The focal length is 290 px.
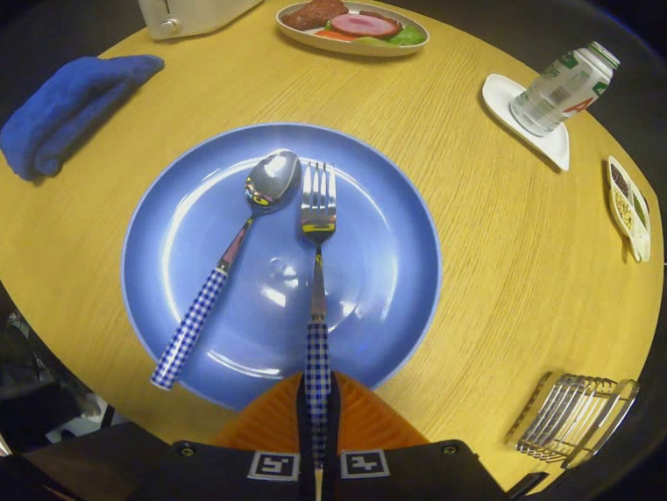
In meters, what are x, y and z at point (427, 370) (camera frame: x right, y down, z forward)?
(0.070, 0.099, 0.185)

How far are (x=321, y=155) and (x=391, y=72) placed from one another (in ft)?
0.599

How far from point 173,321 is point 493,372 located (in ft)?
0.816

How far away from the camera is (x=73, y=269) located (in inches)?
6.77

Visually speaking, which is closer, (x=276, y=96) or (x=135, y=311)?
(x=135, y=311)

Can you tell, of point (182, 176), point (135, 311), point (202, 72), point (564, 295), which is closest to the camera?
point (135, 311)

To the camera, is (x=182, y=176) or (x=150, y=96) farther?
(x=150, y=96)

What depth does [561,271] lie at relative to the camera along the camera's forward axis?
0.721 ft

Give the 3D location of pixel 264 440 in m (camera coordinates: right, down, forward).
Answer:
(-0.022, 0.072, 0.074)

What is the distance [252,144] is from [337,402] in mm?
191

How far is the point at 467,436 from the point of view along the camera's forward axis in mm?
172

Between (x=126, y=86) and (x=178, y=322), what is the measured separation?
10.96 inches

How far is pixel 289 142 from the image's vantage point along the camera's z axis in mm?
194

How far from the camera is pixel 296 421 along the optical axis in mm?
88

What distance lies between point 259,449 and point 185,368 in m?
0.107

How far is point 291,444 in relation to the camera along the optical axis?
73mm

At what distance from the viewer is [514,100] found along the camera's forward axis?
0.265 m

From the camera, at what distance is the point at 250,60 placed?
248mm

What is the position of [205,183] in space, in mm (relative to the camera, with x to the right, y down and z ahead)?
(-92, -57, 190)

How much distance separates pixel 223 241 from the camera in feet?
0.612

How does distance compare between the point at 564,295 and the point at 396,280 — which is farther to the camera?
the point at 564,295

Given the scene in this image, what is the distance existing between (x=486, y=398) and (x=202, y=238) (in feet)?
0.872

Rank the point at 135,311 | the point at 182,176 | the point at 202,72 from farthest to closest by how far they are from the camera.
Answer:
the point at 202,72, the point at 182,176, the point at 135,311
